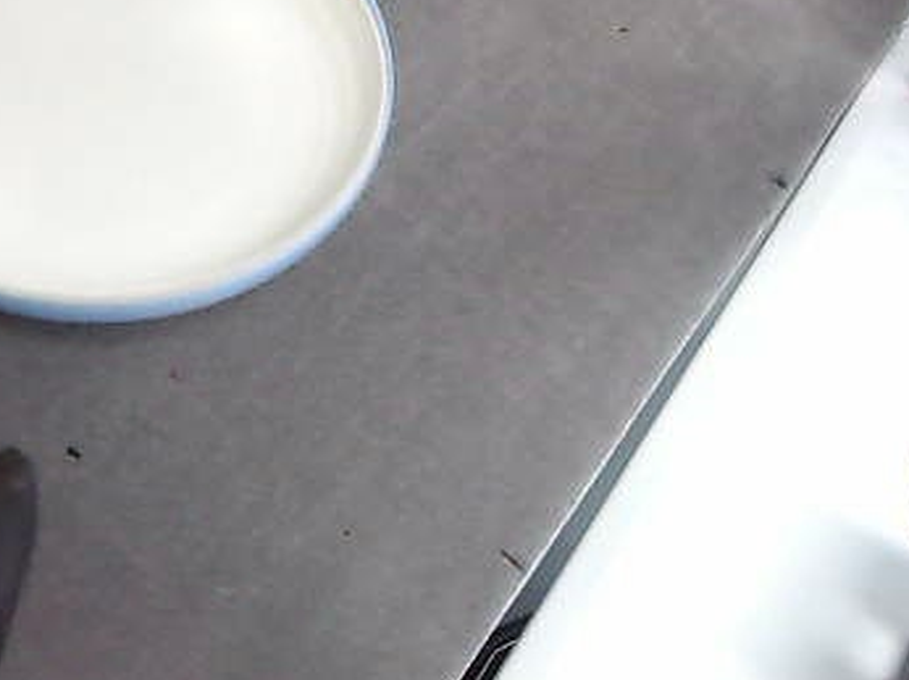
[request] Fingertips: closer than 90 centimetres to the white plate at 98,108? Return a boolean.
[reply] true
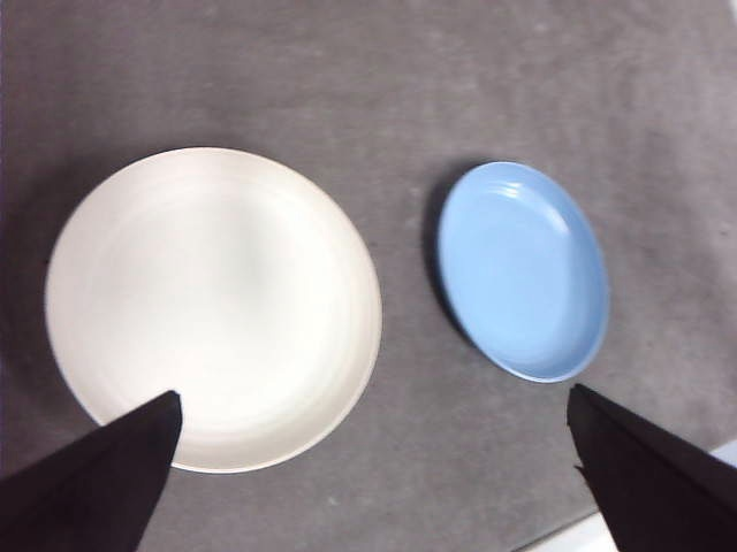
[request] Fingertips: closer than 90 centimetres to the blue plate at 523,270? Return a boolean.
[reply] true
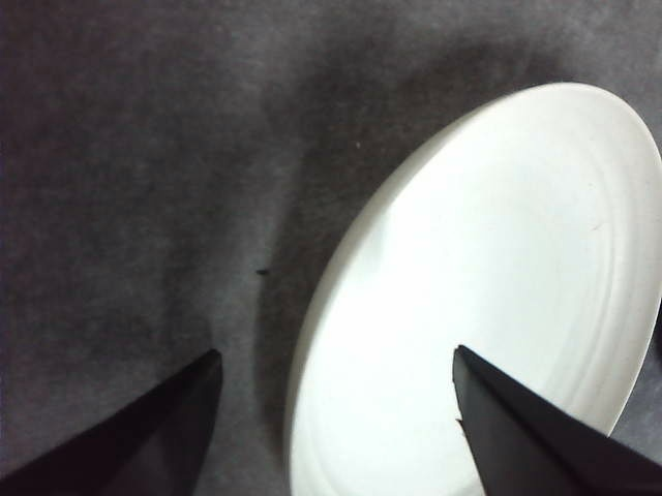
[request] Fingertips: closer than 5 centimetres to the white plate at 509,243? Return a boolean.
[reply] false
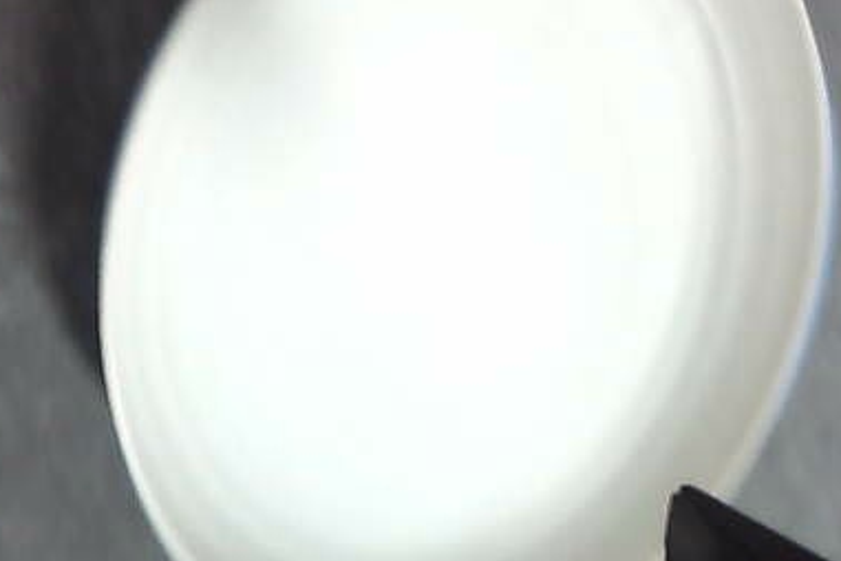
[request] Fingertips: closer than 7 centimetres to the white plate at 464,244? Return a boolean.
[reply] false
